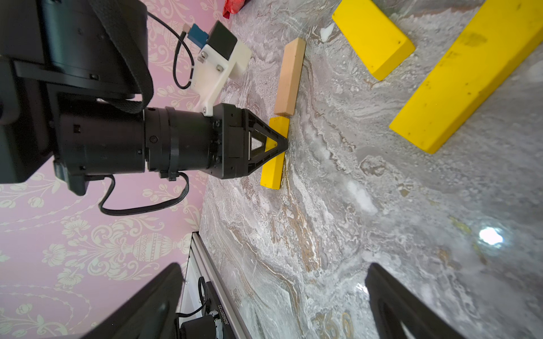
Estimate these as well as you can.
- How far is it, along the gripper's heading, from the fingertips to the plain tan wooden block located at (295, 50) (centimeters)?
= 21.6
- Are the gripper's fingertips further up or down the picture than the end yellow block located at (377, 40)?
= down
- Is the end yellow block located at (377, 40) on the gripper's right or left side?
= right
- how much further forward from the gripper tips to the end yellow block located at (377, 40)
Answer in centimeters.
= 11.7
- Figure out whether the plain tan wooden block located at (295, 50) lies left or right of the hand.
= right
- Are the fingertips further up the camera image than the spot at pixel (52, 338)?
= yes
